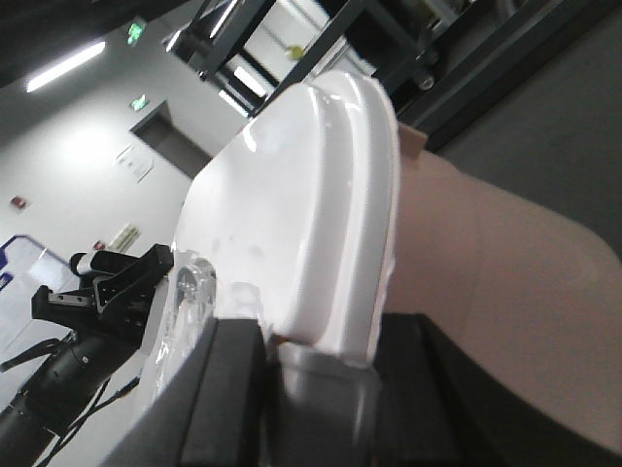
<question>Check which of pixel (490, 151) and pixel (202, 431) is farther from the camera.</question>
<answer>pixel (490, 151)</answer>
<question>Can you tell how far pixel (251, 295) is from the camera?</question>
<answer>0.12 metres</answer>
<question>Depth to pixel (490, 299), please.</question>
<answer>0.16 metres</answer>
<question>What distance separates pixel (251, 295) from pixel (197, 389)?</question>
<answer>0.04 metres</answer>
